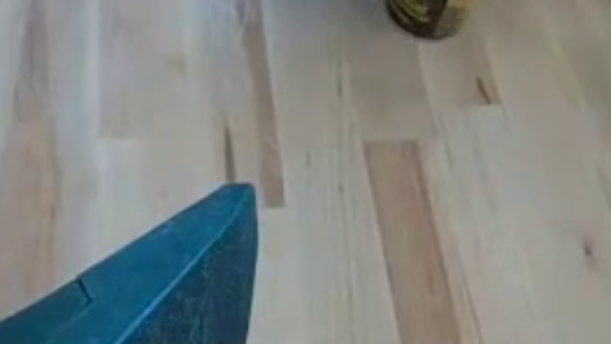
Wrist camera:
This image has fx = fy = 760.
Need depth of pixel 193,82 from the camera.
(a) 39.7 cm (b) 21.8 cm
(a)
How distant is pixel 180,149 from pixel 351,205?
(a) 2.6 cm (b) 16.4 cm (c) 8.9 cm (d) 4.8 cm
(c)
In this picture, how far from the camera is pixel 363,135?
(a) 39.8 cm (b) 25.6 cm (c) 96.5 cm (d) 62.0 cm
(a)
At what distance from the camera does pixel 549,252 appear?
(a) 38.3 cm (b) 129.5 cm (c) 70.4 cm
(a)
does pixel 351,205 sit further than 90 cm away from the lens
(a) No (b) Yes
(a)
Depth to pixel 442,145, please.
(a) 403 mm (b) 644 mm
(a)
